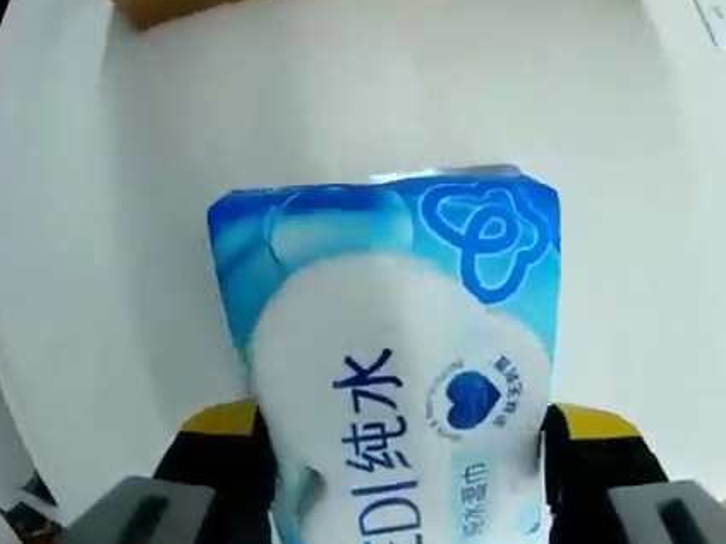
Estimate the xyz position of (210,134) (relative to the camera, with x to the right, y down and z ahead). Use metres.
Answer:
(-0.067, -0.058, 0.138)

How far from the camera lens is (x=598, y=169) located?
14.2cm

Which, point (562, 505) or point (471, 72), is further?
point (471, 72)

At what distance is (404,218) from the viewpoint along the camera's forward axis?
3.27 inches

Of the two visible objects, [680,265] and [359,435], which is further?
[680,265]

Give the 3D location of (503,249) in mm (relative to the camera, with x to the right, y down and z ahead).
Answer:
(34, -5, 83)

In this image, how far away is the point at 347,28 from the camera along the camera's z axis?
13.4cm

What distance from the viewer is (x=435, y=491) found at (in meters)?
0.081

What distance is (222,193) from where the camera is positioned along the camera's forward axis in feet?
0.463

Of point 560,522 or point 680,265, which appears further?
point 680,265

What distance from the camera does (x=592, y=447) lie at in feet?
0.235

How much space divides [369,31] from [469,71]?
4.8cm

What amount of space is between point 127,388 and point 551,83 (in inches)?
10.14

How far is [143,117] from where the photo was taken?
13.7 centimetres

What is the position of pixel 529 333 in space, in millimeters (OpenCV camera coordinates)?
(41, 16, 82)

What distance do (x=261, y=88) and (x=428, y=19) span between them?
0.082m

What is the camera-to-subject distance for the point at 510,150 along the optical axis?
141 mm

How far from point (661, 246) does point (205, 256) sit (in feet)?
0.747

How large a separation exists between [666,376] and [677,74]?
7.53 inches

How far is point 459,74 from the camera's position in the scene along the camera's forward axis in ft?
0.449

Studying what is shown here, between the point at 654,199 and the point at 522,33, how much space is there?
0.368 ft
